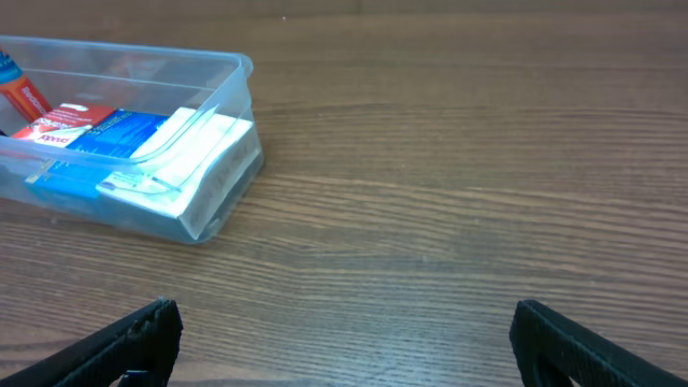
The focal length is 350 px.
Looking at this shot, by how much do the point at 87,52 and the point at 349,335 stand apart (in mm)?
336

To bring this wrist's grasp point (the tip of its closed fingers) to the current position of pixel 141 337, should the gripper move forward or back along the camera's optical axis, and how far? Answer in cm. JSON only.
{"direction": "back", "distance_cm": 1.7}

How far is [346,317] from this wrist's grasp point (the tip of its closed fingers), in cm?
13.5

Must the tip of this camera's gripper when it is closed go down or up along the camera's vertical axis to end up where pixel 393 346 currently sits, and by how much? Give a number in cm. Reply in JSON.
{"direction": "down", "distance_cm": 5.7}

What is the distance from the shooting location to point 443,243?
25.2cm

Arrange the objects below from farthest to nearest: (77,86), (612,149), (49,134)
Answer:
(77,86), (49,134), (612,149)

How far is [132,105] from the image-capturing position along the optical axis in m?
0.354

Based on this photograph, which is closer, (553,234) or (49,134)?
(553,234)

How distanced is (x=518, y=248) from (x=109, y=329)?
0.798 feet

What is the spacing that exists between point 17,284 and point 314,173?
244mm

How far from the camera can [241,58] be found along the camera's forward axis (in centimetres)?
26.7

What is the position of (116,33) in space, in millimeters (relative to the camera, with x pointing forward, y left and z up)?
(594, 386, 272)

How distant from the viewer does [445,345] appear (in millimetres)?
204

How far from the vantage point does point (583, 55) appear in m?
0.409

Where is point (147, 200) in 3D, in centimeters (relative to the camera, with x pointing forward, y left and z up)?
(24.7, 13.8, -0.6)

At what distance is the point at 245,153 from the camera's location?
29.3 centimetres

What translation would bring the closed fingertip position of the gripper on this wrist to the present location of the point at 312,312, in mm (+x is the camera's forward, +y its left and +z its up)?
(131, 18, -43)

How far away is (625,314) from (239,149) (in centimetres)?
28.5

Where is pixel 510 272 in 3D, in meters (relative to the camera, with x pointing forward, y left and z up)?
(0.232, -0.113, -0.054)

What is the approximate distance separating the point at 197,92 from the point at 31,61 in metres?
0.190

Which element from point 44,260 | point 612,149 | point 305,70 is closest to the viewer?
point 44,260

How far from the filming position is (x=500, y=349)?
20.0cm

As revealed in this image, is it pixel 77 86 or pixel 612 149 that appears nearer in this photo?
pixel 612 149

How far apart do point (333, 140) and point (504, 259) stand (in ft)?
0.611

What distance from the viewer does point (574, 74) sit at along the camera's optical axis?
15.06 inches

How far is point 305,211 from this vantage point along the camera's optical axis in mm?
285

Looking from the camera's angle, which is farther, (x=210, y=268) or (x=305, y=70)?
(x=305, y=70)
